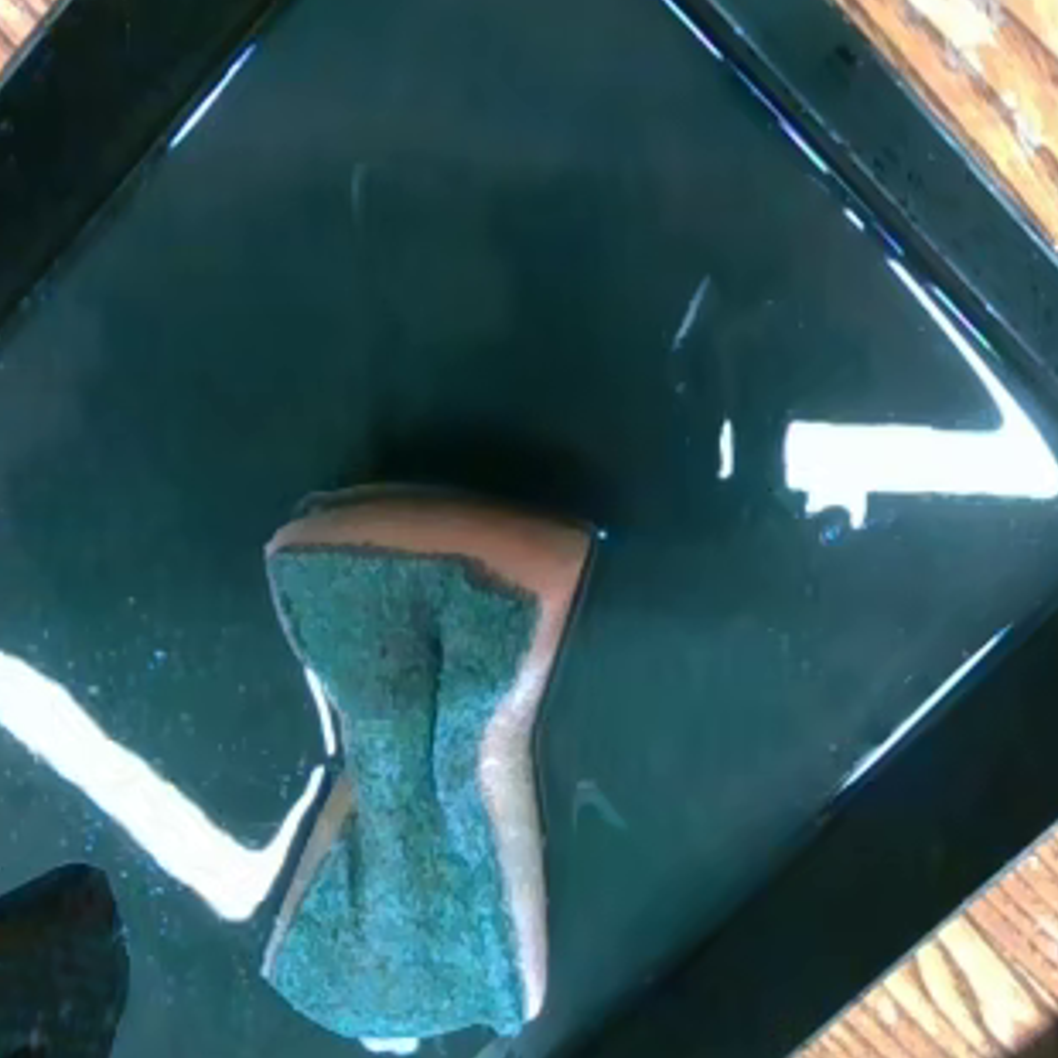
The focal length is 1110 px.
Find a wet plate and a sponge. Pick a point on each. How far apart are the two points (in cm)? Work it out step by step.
Wet plate: at (496, 213), depth ≈ 18.6 cm
Sponge: at (428, 581), depth ≈ 17.1 cm
Offset in the image plane ≈ 6.2 cm
Depth offset = 18.6 − 17.1 = 1.5 cm
Straight-line distance = √(offset in the image plane² + depth offset²) = √(6.2² + 1.5²) = 6.4 cm
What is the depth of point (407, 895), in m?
0.19
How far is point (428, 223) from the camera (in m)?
0.18
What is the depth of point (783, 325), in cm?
19.3
